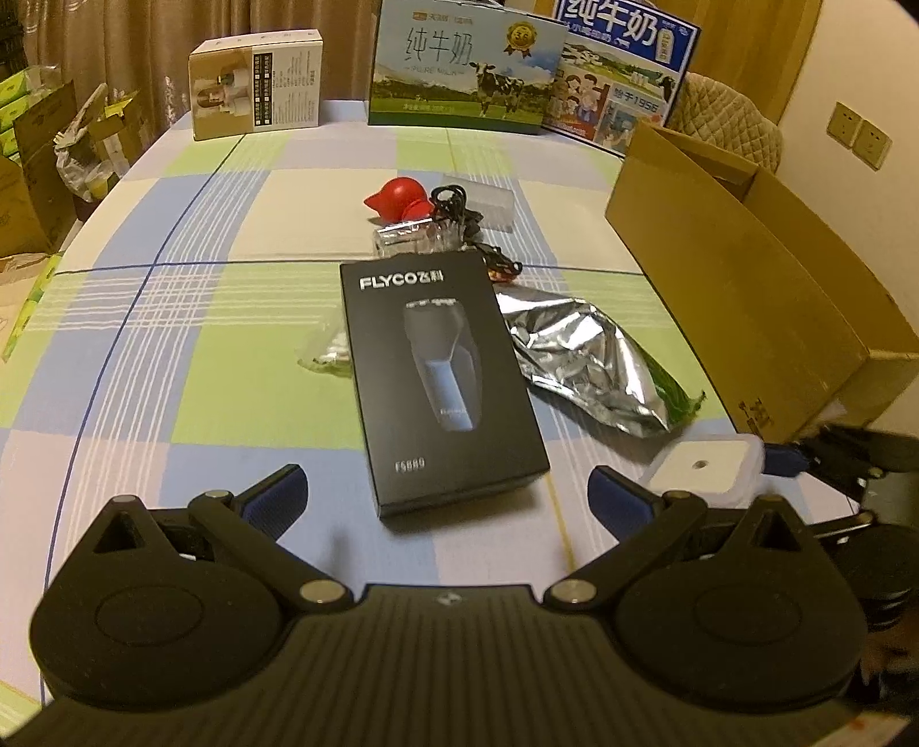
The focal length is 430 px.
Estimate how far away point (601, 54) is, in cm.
51.2
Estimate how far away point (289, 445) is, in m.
0.224
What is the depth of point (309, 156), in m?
0.452
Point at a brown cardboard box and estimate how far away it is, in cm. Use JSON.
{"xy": [799, 338], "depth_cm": 21.4}
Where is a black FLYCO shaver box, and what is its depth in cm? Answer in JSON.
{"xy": [448, 418], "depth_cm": 18.8}
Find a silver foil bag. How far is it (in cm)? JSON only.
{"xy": [572, 351], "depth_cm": 26.3}
